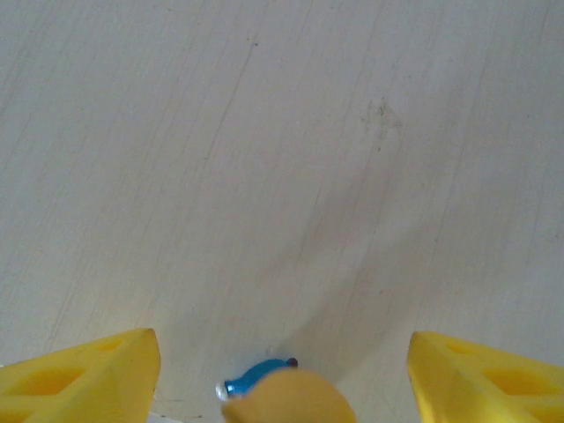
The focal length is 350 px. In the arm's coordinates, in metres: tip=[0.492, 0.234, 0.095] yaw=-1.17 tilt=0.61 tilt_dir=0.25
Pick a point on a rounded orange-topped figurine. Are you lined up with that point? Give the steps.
Rounded orange-topped figurine: pixel (285, 397)
Spot straight below the gripper: (284, 348)
Gap right in the image ≈ -0.002 m
Gap up in the image ≈ -0.005 m
Image right, in the arm's axes = (cos(yaw), sin(yaw)) = (cos(-1.17), sin(-1.17)) = (0.390, -0.921)
Image up, in the arm's axes = (-sin(yaw), cos(yaw)) = (0.921, 0.390)
Move = gap right · image right + gap up · image up = -0.002 · (0.390, -0.921) + (-0.005) · (0.921, 0.390) = (-0.005, 0.000) m
Goal = tip + move = (0.492, 0.234) + (-0.005, 0.000) = (0.487, 0.234) m
Length of the move = √((-0.005)² + 0.000²) = 0.005 m
Lined up (within 0.02 m)? 0.005 < 0.02, so yes
